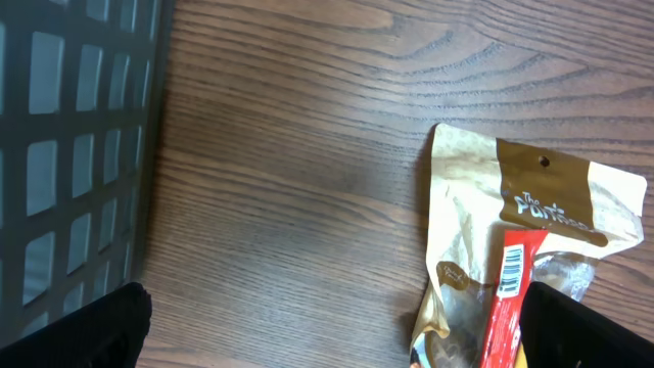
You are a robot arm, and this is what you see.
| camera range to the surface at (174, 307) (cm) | 26.6 |
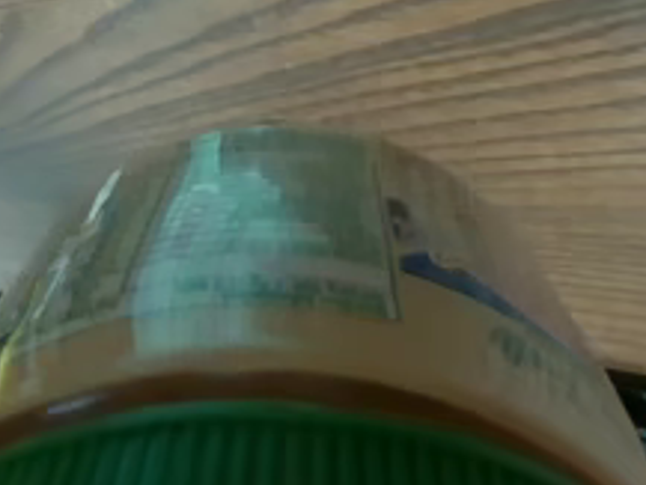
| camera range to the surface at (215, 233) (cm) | 8.1 |
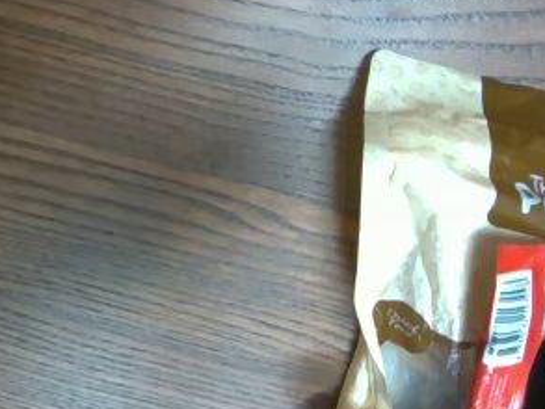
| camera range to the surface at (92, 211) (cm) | 23.8 |
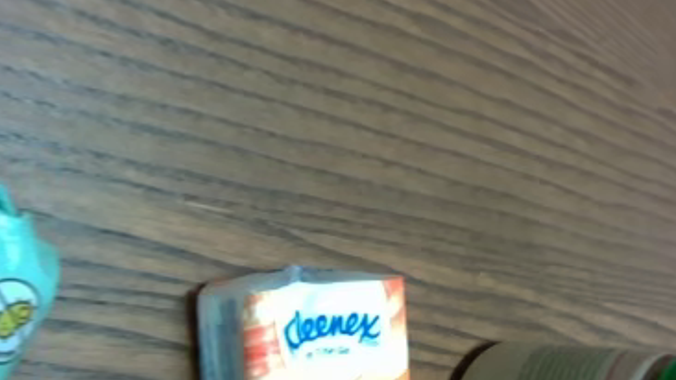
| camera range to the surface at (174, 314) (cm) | 14.0 |
